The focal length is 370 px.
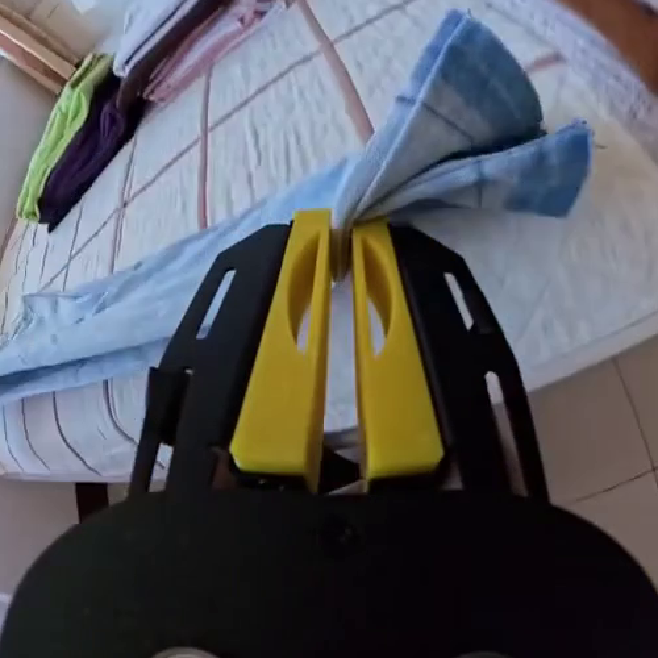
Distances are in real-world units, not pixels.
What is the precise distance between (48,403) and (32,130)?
1.85 meters

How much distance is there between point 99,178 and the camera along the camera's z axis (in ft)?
2.05

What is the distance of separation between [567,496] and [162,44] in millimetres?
1095

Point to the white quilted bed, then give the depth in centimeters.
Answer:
(620,265), 17.4 centimeters

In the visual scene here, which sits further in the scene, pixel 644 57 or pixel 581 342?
pixel 581 342

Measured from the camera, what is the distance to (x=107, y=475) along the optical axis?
1.646 feet

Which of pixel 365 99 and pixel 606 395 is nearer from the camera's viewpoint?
pixel 365 99

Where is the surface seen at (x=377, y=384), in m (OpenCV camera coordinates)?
(0.010, 0.011, 0.075)

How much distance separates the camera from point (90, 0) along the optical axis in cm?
131.0

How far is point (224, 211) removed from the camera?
0.34 metres

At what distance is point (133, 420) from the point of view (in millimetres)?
384

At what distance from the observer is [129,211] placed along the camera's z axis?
0.48 m

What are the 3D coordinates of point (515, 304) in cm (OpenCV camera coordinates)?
(11.0, -1.2, 20.3)

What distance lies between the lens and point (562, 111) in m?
0.18

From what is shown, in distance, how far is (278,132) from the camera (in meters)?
0.33

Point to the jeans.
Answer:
(450, 133)

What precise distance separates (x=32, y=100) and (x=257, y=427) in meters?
2.47

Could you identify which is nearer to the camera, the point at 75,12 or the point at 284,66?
the point at 284,66

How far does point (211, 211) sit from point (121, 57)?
394mm
